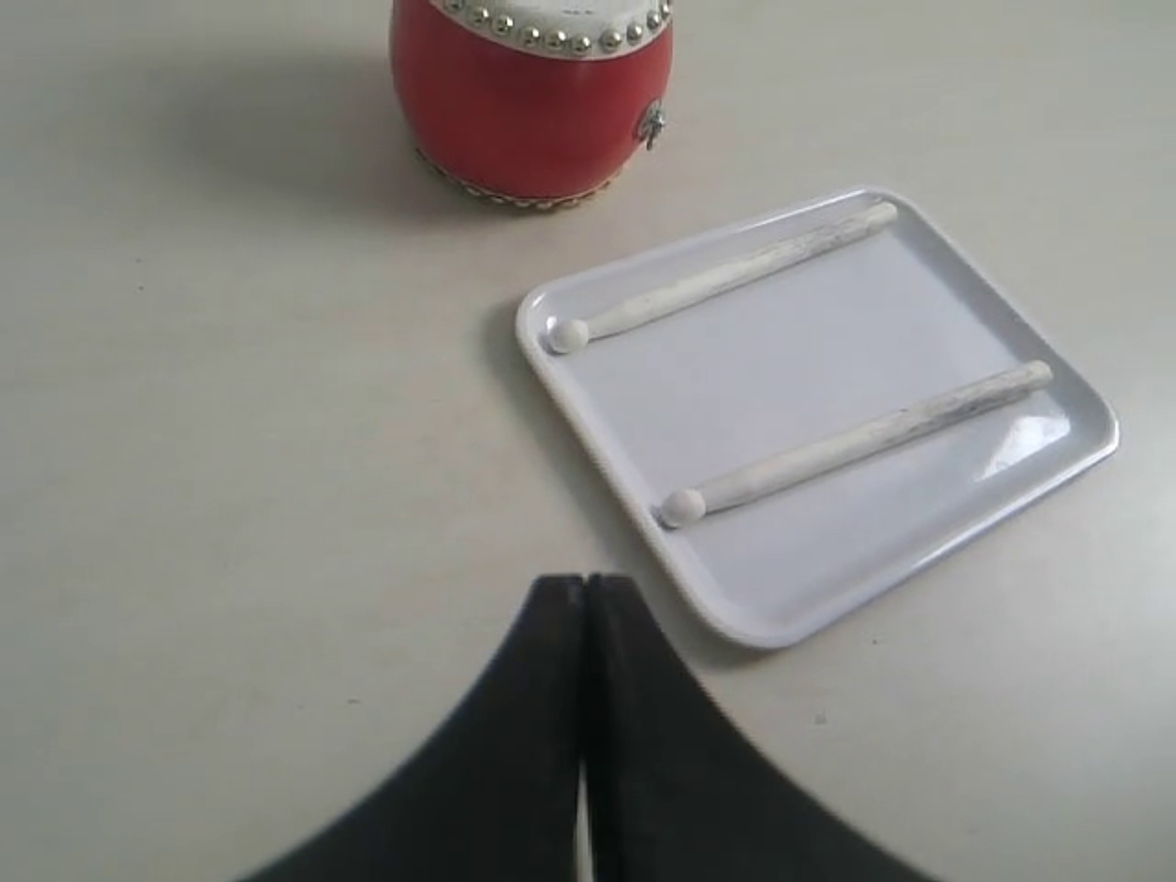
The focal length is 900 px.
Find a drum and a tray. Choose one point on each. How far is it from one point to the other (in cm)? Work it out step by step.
Drum: pixel (528, 100), depth ≈ 40.3 cm
Tray: pixel (884, 322), depth ≈ 47.1 cm
Difference in the image plane ≈ 20.3 cm
Depth difference = 47.1 − 40.3 = 6.8 cm
Straight-line distance = √(difference in the image plane² + depth difference²) = √(20.3² + 6.8²) = 21.4 cm
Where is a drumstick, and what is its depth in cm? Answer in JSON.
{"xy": [785, 469], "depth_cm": 40.2}
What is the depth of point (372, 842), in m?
0.062
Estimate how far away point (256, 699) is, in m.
0.308
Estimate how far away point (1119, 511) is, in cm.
43.2
